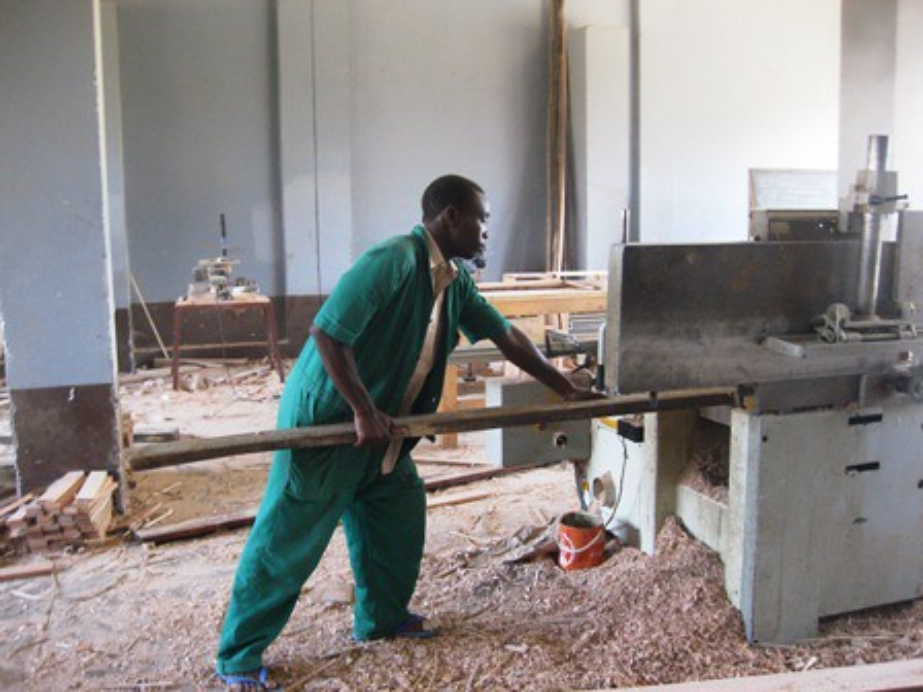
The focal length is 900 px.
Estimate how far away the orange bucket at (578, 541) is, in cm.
343.2
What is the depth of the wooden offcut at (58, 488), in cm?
404.7
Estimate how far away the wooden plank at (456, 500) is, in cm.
457.0
